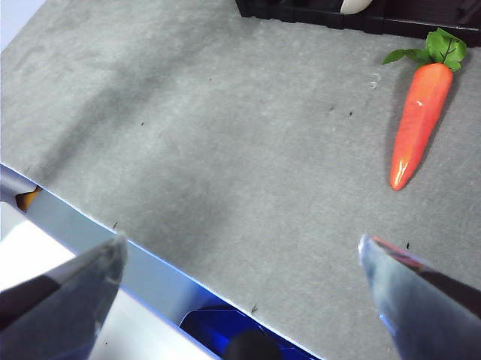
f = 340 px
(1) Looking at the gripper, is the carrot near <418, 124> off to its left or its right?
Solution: right
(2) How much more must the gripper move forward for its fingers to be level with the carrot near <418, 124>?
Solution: 22.2 cm
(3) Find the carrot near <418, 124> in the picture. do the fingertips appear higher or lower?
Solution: lower
